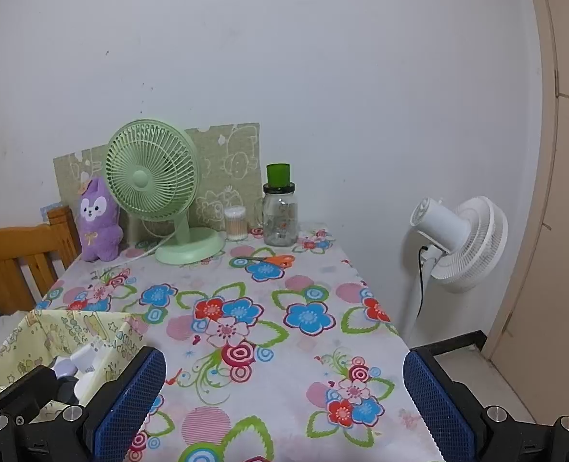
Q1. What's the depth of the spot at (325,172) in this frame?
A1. 792 mm

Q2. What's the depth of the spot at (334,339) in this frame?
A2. 405 mm

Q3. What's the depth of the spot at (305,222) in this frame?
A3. 835 mm

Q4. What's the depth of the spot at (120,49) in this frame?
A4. 577 mm

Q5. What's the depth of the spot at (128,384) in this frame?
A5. 77 mm

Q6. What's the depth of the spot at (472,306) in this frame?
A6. 1087 mm

